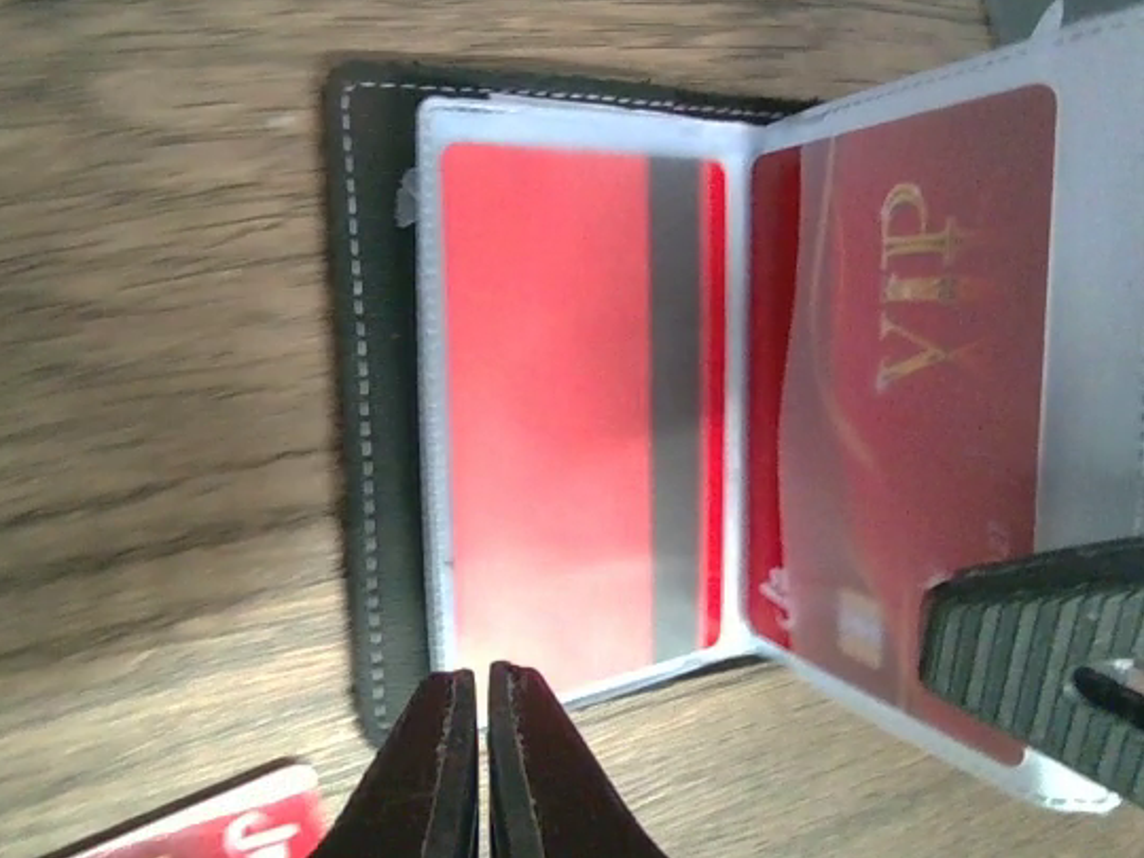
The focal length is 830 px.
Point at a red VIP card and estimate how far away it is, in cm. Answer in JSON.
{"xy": [581, 255], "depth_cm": 13.8}
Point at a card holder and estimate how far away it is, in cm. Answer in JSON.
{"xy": [373, 96], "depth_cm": 12.3}
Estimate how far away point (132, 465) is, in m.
0.116
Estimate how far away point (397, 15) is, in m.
0.124
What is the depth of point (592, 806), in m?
0.062
